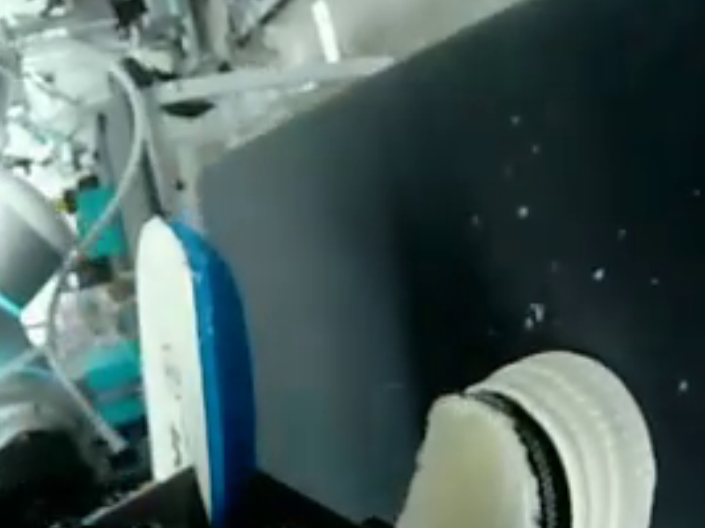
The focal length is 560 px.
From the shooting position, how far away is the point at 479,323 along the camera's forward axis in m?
0.233

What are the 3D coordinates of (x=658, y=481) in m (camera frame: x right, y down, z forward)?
(0.105, 0.068, 0.154)

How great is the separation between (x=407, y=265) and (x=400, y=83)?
88 mm

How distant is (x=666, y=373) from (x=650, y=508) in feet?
0.161

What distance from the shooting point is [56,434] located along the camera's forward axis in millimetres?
315

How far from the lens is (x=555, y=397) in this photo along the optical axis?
6.41 inches

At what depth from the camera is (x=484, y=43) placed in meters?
0.189

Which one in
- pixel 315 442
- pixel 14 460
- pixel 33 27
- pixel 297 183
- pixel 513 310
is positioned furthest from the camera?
pixel 33 27

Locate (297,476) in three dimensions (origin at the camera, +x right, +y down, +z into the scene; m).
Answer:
(-0.051, 0.220, 0.550)

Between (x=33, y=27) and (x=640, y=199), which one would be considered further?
(x=33, y=27)

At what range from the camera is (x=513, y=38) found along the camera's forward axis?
0.574 feet

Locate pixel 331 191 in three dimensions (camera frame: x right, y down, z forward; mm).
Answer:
(-12, -43, 334)

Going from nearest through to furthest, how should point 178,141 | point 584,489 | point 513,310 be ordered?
point 584,489, point 513,310, point 178,141

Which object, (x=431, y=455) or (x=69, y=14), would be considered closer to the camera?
(x=431, y=455)

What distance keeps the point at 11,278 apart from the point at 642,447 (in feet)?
1.307

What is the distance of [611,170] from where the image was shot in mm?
155

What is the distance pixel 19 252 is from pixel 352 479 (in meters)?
0.305

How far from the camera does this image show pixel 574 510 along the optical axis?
0.472 ft

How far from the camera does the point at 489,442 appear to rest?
15.7cm

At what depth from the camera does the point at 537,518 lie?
0.141 metres

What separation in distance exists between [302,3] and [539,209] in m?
1.880

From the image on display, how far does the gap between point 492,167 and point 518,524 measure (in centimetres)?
12.3

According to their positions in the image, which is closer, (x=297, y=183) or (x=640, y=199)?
(x=640, y=199)
